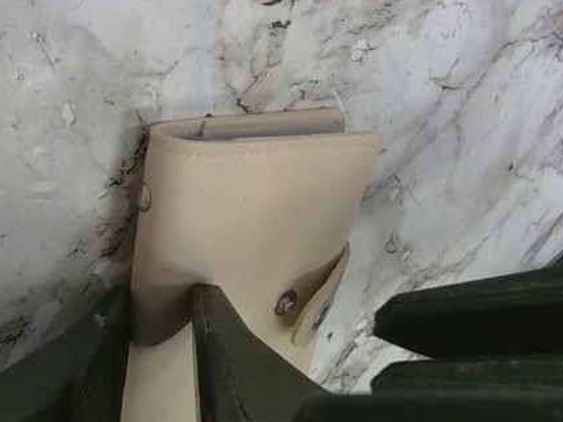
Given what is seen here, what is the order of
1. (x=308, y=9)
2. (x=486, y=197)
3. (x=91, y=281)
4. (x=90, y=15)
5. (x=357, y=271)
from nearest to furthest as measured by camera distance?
(x=90, y=15) < (x=91, y=281) < (x=308, y=9) < (x=357, y=271) < (x=486, y=197)

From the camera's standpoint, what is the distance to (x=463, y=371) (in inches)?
5.69

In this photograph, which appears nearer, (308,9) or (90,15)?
(90,15)

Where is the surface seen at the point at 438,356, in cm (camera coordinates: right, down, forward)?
(4.5, 4.2, 17.3)

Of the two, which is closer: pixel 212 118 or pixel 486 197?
pixel 212 118

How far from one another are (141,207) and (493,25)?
0.17 m

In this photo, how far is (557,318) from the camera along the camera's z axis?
15.9 centimetres

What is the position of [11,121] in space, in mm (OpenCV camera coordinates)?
(-52, -17, 104)

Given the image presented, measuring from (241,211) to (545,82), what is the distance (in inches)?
8.93

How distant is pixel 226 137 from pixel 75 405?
0.291 ft

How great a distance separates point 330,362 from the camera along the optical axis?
0.26 metres

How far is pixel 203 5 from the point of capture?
0.13 metres

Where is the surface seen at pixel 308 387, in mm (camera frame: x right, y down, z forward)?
(4, 25, 82)

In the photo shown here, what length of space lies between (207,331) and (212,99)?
63 mm

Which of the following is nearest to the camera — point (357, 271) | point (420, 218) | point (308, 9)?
point (308, 9)

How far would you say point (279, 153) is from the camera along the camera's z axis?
0.14 metres

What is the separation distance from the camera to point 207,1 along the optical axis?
12.9 cm

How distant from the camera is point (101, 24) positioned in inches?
4.37

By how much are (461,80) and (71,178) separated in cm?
17.2

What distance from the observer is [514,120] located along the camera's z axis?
29.9cm

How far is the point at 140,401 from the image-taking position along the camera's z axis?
0.15m

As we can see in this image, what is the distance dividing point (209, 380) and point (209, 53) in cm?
8.1

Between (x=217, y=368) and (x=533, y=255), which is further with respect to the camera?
(x=533, y=255)
